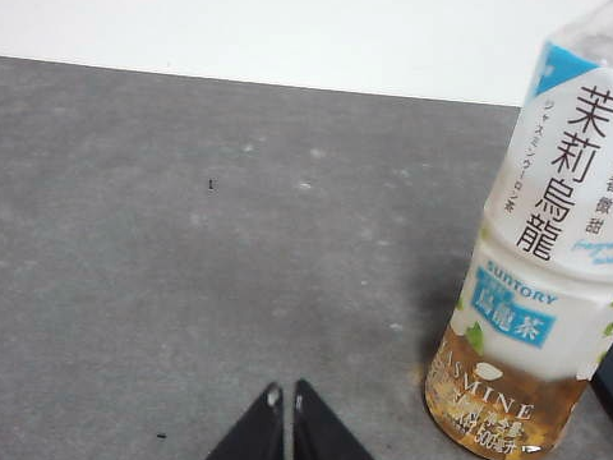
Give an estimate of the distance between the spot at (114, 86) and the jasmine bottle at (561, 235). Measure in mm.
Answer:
Straight line: 546mm.
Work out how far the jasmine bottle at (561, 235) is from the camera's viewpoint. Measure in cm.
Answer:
The camera is 20.0cm from the jasmine bottle at (561, 235).
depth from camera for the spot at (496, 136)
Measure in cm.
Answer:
64.0cm from the camera.
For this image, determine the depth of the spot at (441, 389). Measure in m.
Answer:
Depth: 0.267m.
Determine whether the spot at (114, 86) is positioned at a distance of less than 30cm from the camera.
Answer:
no
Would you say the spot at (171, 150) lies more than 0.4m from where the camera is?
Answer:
yes
